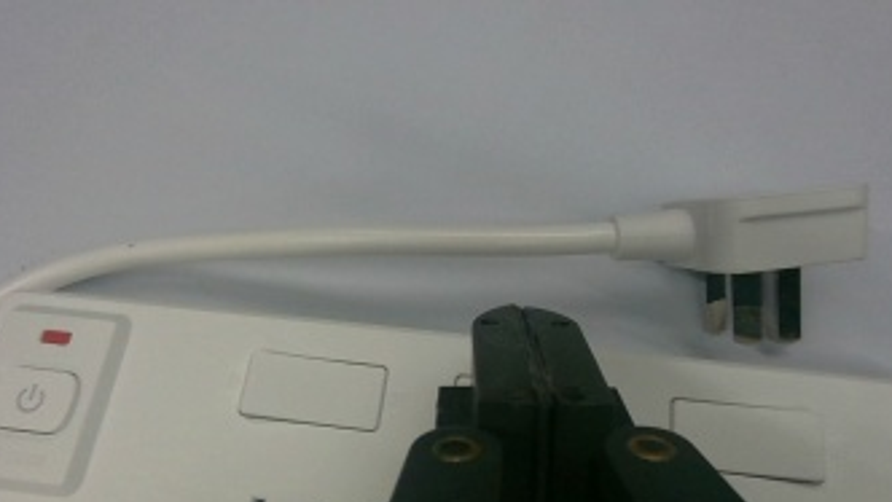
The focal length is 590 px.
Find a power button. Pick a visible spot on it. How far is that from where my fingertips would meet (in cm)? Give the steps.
Where the fingertips would meet: at (515, 355), depth ≈ 11.2 cm
Power button: at (36, 393), depth ≈ 12.2 cm
Ahead = object depth - fingertip depth = 12.2 - 11.2 = 1.0 cm
Right of the fingertips ≈ -10.0 cm
Down from the fingertips ≈ 0.9 cm
Total distance = √(ahead² + right² + down²) = √(1.0² + (-10.0)² + 0.9²) = 10.1 cm
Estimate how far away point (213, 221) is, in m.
0.166
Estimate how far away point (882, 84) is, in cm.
17.2
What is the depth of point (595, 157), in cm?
16.8
